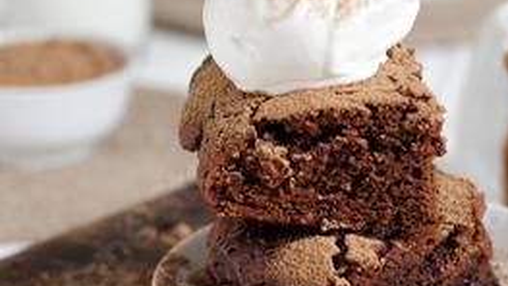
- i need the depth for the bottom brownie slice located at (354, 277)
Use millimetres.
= 709
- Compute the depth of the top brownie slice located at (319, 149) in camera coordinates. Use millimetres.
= 705
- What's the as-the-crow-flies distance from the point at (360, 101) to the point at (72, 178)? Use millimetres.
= 287
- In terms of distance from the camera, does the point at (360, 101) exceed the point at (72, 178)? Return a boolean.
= False
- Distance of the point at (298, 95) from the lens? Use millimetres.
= 708
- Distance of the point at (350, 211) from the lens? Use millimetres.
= 716
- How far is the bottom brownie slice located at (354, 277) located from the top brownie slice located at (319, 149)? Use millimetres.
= 43
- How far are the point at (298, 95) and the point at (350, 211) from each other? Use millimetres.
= 42
